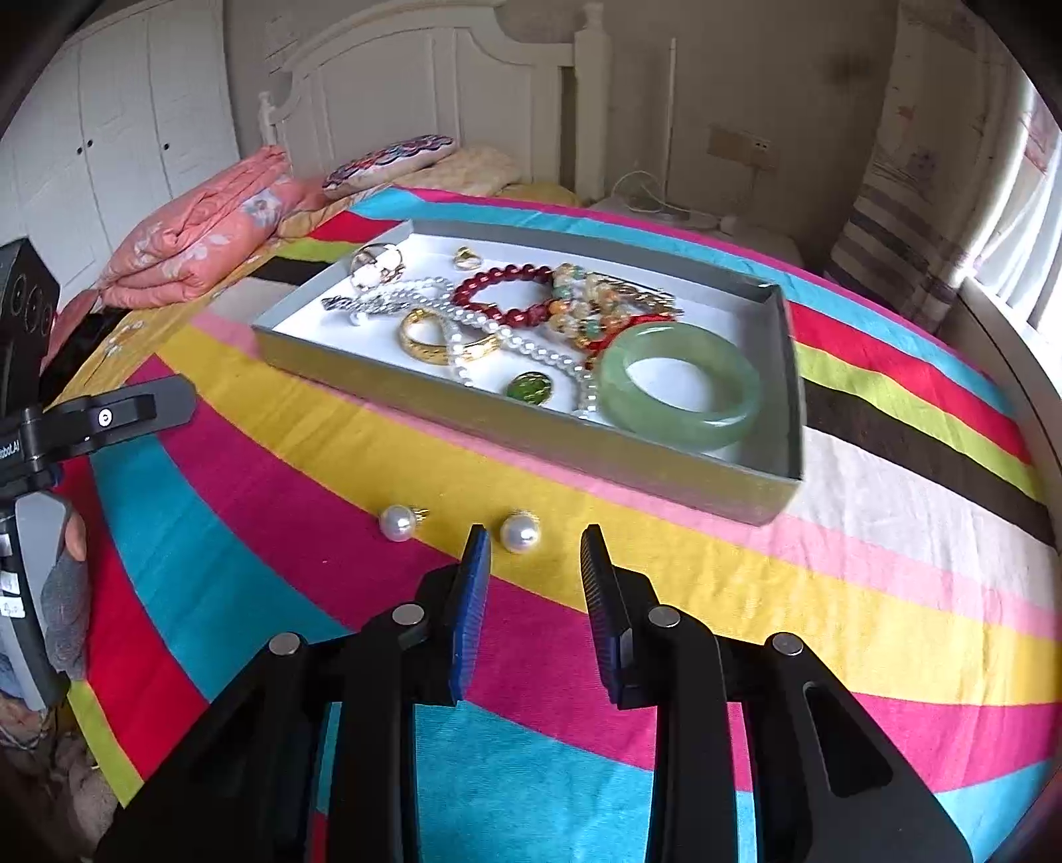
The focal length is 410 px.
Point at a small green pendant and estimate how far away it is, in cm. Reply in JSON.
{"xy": [530, 387], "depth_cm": 18.0}
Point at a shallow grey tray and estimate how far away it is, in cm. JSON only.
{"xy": [531, 435], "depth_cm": 15.4}
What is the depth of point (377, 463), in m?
0.165
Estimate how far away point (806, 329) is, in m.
0.239
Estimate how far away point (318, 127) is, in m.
1.050
